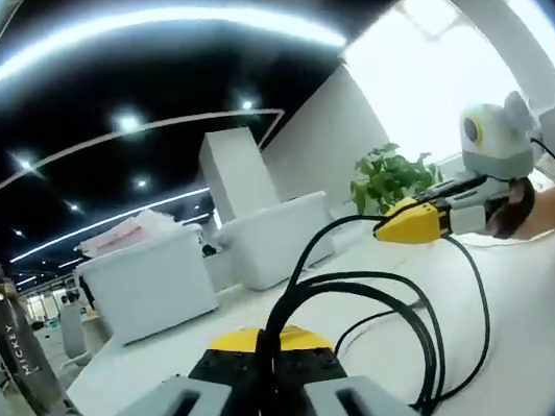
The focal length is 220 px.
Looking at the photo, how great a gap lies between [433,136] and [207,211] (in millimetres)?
5006

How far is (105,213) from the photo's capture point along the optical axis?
386.8 cm

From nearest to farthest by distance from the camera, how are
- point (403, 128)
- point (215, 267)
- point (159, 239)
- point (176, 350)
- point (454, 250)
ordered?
point (454, 250) < point (176, 350) < point (159, 239) < point (215, 267) < point (403, 128)

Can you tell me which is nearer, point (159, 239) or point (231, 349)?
point (231, 349)

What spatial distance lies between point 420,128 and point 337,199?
1.693 meters

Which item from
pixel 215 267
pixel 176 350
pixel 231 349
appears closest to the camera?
pixel 231 349

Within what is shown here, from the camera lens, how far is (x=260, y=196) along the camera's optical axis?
3.165 metres

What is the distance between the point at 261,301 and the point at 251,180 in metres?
2.720

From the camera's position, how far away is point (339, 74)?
259.9 centimetres

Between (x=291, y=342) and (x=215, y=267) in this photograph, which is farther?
(x=215, y=267)

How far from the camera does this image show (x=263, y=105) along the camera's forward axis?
3.218 metres

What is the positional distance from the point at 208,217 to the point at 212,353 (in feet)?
18.231

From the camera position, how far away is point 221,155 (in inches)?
121.34

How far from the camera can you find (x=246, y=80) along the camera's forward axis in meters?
2.574

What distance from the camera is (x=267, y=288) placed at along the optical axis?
67.5 cm

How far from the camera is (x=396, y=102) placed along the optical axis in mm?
2100

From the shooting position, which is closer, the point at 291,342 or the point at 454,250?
the point at 291,342

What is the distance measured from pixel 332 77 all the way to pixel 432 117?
61.14 inches

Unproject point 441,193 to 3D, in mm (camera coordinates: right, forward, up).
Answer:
(153, 162, 16)

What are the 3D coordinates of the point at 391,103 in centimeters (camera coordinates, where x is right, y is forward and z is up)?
(136.9, 216.3, 125.9)

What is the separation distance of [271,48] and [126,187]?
3.563 m

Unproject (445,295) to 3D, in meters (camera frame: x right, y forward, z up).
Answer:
(0.224, 0.209, -0.111)

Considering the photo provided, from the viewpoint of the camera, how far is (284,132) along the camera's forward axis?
3995 mm
